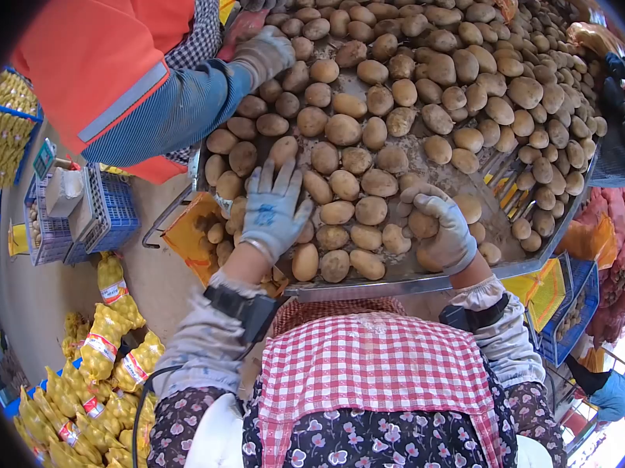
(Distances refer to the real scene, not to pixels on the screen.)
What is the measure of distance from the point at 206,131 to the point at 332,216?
23.6cm

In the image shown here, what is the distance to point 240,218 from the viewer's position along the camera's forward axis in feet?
1.33

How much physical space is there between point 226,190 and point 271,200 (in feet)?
0.35

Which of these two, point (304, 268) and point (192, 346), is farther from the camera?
point (304, 268)

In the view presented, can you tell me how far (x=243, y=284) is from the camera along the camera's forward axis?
1.025 feet

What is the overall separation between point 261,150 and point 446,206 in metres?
0.34

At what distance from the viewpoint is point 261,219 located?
1.175 ft

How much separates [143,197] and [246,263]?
54.99 inches

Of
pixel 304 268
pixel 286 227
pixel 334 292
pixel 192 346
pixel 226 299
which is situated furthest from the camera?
pixel 334 292

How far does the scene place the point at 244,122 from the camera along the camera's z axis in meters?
0.40

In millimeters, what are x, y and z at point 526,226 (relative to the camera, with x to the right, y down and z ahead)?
(449, -19, 354)

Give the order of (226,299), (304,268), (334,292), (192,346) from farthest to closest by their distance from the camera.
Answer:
(334,292), (304,268), (226,299), (192,346)

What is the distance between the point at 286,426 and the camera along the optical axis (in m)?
0.14

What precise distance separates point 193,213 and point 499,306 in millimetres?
692

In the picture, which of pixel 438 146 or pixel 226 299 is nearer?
pixel 226 299

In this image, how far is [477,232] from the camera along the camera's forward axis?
15.09 inches

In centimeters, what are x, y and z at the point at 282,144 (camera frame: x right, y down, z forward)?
(-5.2, -15.4, 39.3)

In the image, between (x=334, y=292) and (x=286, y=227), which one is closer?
(x=286, y=227)

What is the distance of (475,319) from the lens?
25.3 centimetres

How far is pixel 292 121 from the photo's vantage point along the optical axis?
0.42m

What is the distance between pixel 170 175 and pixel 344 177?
394 millimetres

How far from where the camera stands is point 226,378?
24.3 cm

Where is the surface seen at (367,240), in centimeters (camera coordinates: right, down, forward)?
(9.2, 1.1, 39.4)
